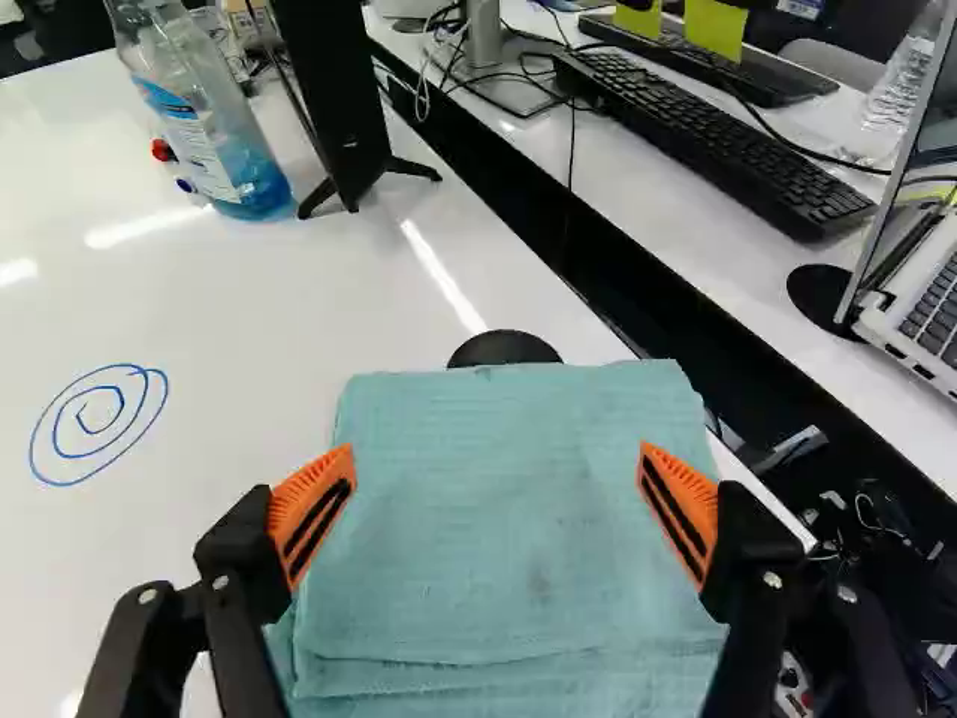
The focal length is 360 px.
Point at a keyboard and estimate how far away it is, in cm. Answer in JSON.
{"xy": [705, 136], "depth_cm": 39.2}
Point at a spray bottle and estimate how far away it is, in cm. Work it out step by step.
Location: (202, 120)
Endpoints: (162, 120), (235, 83)
Apparent size = sqrt((235 - 162)^2 + (120 - 83)^2) = 82 px
Actual size: about 6.8 cm
Distance from the camera = focal length * actual size / apparent size = 360 * 6.8 / 82 = 29.9 cm
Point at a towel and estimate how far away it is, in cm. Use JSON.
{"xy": [509, 524], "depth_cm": 19.1}
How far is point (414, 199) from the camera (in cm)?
37.8
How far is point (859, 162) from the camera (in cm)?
41.0
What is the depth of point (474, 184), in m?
0.440
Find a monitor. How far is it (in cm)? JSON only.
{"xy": [334, 91], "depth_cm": 24.4}
